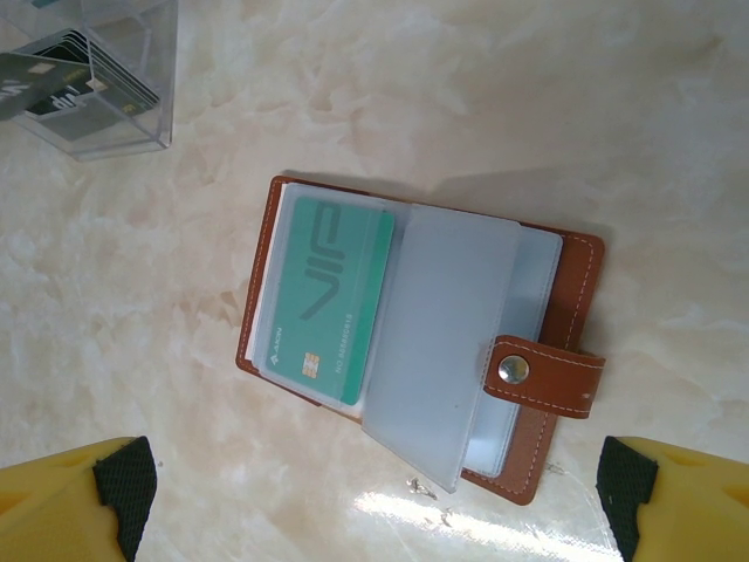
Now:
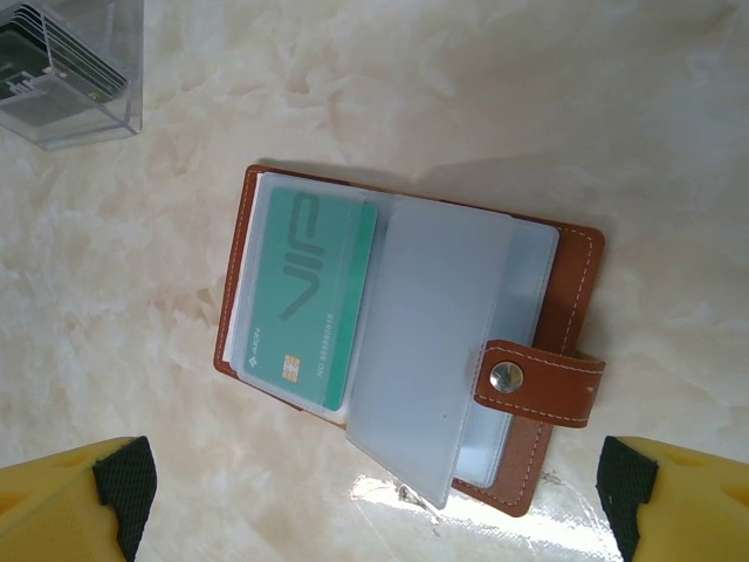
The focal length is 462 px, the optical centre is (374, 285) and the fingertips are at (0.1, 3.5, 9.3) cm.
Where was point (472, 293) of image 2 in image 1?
[482, 293]
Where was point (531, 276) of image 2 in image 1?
[537, 279]
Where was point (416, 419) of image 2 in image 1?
[428, 411]
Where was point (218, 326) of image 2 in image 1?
[241, 326]
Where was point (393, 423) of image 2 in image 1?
[407, 415]
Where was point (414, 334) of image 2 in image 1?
[428, 331]
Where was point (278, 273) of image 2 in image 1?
[301, 276]
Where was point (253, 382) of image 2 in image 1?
[274, 378]
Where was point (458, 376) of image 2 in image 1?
[468, 368]
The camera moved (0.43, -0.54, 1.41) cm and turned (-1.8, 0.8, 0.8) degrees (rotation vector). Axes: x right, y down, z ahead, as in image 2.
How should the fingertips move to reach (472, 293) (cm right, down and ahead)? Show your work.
In image 1: (482, 293)
Lens distortion: small
Without the rotation = (482, 293) rotated by (1.8, -0.8, -0.8) degrees = (475, 277)
Parallax in y = 277 - 293 = -16 px
Pixels from centre = 277 - 285 = -8 px
Depth = (focal length * move down - pixels from centre * move ahead) / parallax = (462 * (-0.54) - (-8) * 1.41) / (-16) = (-249.48 - (-11.28)) / (-16) = -238.2 / (-16) = 14.9 cm
Right of the camera = (x - centre x) * depth / focal length = (472 - 374) * 14.9 / 462 = 3.2 cm
Down from the camera = (y - centre y) * depth / focal length = (293 - 285) * 14.9 / 462 = 0.3 cm
Offset = (right, down, depth) - fingertips = (3.2, 0.3, 14.9) - (0.1, 3.5, 9.3) = (3.1, -3.2, 5.6) cm
Is that point where the fingertips would close? no
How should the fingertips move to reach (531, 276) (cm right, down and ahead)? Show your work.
In image 1: (537, 279)
Lens distortion: small
Without the rotation = (537, 279) rotated by (1.8, -0.8, -0.8) degrees = (530, 262)
Parallax in y = 262 - 276 = -14 px
Pixels from centre = 262 - 285 = -23 px
Depth = (focal length * move down - pixels from centre * move ahead) / parallax = (462 * (-0.54) - (-23) * 1.41) / (-14) = (-249.48 - (-32.43)) / (-14) = -217.05 / (-14) = 15.5 cm
Right of the camera = (x - centre x) * depth / focal length = (531 - 374) * 15.5 / 462 = 5.3 cm
Down from the camera = (y - centre y) * depth / focal length = (276 - 285) * 15.5 / 462 = -0.3 cm
Offset = (right, down, depth) - fingertips = (5.3, -0.3, 15.5) - (0.1, 3.5, 9.3) = (5.2, -3.8, 6.2) cm
Is that point where the fingertips would close? no
